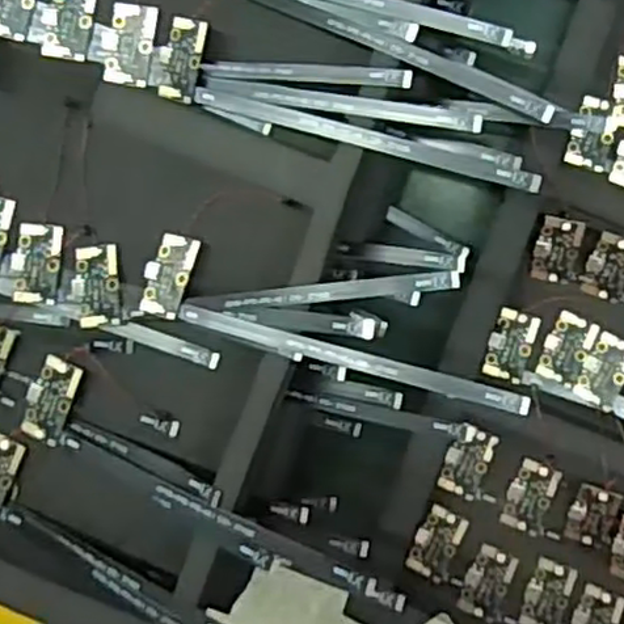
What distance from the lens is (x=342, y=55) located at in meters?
0.337

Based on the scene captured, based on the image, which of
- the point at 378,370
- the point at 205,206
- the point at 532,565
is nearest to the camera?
the point at 378,370

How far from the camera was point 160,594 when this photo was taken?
38.1 centimetres

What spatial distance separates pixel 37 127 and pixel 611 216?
0.278 meters

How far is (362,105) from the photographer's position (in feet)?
1.089

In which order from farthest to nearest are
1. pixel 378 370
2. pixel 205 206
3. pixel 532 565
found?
1. pixel 532 565
2. pixel 205 206
3. pixel 378 370

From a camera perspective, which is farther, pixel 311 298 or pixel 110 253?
pixel 110 253

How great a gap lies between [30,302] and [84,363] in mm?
40

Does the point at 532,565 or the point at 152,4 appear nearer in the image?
the point at 152,4

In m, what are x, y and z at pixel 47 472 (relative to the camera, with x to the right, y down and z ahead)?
(-0.120, 0.072, 0.412)

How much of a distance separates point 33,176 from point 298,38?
0.145m

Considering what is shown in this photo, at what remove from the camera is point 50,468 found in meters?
0.411

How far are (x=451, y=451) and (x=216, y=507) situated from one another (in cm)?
13.8

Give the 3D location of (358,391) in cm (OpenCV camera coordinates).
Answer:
(2.2, 3.4, 38.0)

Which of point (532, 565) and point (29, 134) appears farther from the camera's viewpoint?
point (532, 565)

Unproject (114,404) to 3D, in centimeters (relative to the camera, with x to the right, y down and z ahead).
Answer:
(-8.8, 4.0, 39.9)

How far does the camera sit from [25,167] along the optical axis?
40.0 centimetres

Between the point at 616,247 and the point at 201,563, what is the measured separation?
241 millimetres

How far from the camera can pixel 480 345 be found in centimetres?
42.5

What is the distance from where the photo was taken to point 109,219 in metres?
0.393

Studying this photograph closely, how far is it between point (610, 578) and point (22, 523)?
11.37 inches

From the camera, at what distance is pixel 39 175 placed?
399 mm

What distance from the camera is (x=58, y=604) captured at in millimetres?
390
